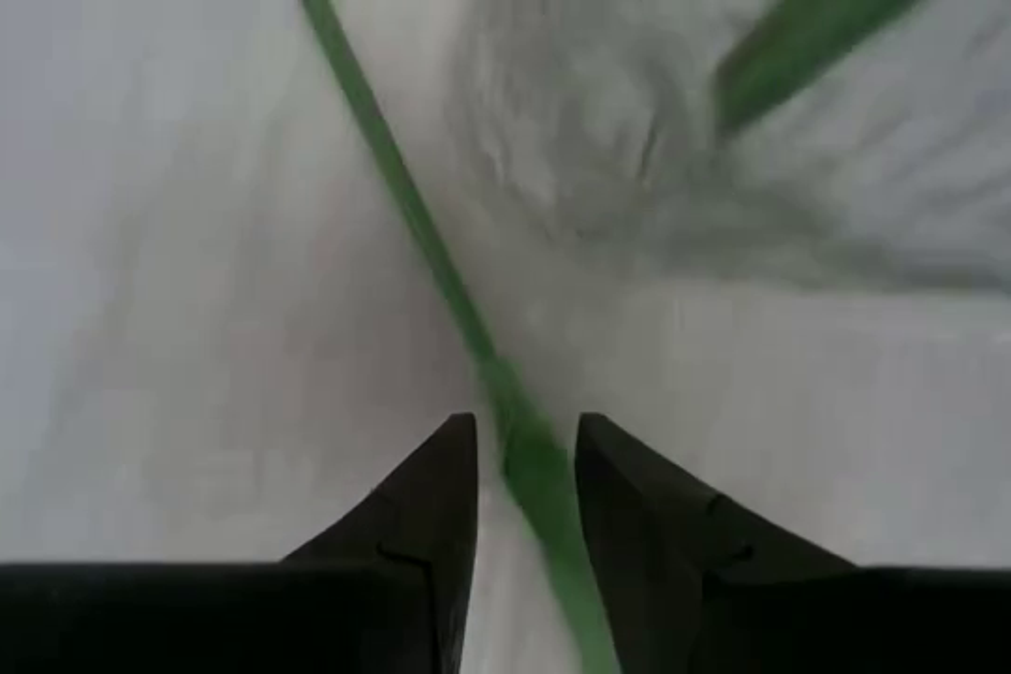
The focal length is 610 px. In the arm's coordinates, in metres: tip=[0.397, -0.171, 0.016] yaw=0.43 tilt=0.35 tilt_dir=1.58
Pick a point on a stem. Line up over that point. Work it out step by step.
Stem: pixel (407, 188)
Going straight down, the gripper lands at: (513, 430)
Error right in the picture ≈ -0.021 m
Error up in the picture ≈ 0.047 m
Picture right, in the arm's axes = (cos(yaw), sin(yaw)) = (cos(0.43), sin(0.43)) = (0.909, 0.417)
Picture up, in the arm's axes = (-sin(yaw), cos(yaw)) = (-0.417, 0.909)
Move = error right × picture right + error up × picture up = -0.021 × (0.909, 0.417) + 0.047 × (-0.417, 0.909) = (-0.039, 0.034) m
Goal = tip + move = (0.397, -0.171) + (-0.039, 0.034) = (0.358, -0.137) m
Distance to move = √((-0.039)² + 0.034²) = 0.052 m
Lined up to begin with (within 0.02 m)? 0.052 ≥ 0.02, so no
